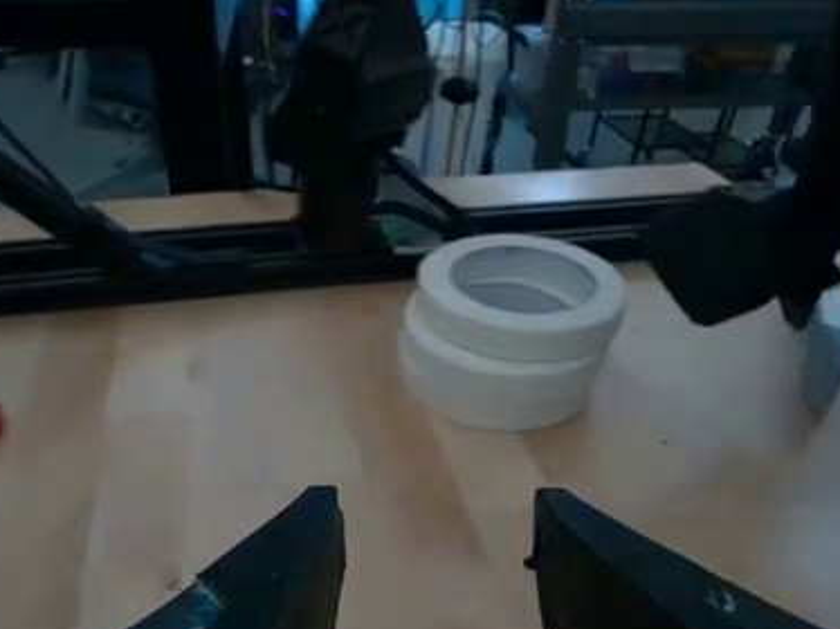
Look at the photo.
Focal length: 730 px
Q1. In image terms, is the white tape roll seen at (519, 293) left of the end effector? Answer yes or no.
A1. no

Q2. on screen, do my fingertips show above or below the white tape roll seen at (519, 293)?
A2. below

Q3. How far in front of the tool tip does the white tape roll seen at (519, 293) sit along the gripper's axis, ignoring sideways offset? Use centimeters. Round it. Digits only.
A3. 33

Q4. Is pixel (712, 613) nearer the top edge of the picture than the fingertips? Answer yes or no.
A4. no

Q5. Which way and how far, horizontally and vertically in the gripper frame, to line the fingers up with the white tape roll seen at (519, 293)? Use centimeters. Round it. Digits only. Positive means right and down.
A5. 8, 4

